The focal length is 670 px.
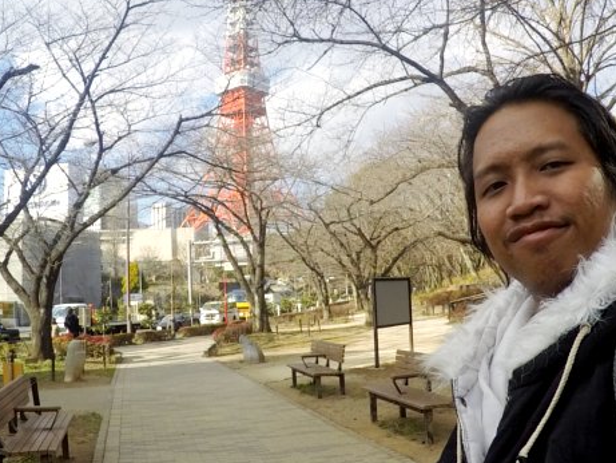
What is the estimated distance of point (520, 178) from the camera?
1.35 meters

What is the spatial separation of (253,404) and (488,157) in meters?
11.1

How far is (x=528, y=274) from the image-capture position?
1358 millimetres

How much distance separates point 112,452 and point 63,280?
171 feet

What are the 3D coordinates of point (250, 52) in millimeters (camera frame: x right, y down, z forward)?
(-875, -2742, 10130)

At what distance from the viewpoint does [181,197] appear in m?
23.7

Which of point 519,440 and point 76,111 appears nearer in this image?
point 519,440

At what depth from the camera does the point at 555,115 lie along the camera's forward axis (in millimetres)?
1370

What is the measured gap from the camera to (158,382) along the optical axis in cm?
1614

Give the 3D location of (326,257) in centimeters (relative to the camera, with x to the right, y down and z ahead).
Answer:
(120, 159, 4204)

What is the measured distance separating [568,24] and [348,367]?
9384 mm

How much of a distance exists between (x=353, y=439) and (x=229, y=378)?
26.5 feet

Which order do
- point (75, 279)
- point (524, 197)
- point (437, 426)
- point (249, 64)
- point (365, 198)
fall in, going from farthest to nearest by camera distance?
point (75, 279) > point (365, 198) > point (249, 64) > point (437, 426) > point (524, 197)

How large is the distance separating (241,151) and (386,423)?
46.9 ft

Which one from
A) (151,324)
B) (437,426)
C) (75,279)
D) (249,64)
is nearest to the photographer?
(437,426)

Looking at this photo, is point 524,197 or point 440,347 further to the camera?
point 440,347

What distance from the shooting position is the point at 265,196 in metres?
24.9

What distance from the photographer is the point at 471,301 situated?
193cm

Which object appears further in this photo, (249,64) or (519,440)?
(249,64)

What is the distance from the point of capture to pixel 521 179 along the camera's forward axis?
1.34 m

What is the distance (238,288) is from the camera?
73.1 meters

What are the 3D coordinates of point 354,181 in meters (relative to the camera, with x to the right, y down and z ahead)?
(1.77, -1.91, 25.07)

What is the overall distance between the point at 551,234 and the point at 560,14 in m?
9.57
